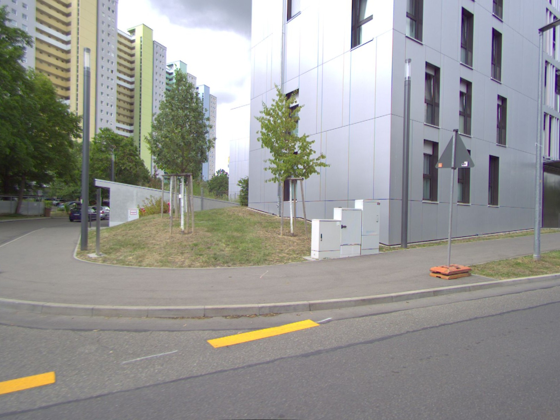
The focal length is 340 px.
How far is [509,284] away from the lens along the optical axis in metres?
7.22

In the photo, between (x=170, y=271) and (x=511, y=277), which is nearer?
(x=170, y=271)

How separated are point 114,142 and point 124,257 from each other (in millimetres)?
50822

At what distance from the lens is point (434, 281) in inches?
267

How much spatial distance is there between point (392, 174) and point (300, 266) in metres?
5.99

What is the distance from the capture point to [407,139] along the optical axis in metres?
12.7

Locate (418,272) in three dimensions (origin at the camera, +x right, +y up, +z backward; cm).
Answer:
(296, -129, -756)

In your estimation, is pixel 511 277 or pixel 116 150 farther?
pixel 116 150

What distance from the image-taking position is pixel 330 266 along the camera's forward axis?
7958 millimetres

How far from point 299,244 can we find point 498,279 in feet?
16.7

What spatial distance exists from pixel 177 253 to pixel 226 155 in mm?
41071

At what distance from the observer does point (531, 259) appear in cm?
943

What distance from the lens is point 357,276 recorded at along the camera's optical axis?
6.94 m

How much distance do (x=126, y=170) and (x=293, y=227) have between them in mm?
46435

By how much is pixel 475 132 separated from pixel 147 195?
799 inches

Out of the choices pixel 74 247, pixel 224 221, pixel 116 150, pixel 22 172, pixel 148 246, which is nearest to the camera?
pixel 148 246

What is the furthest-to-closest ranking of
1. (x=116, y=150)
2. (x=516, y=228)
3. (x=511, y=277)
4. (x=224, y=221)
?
(x=116, y=150), (x=516, y=228), (x=224, y=221), (x=511, y=277)

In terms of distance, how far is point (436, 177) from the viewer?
13868 millimetres

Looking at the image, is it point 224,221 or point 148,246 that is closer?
point 148,246

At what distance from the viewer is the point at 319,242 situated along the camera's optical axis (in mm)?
9436

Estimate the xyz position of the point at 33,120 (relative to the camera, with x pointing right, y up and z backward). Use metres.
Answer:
(-22.69, 7.86, -30.61)

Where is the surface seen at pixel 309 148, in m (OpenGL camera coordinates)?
(1.07, 2.15, -12.63)

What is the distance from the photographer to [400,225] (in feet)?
37.9
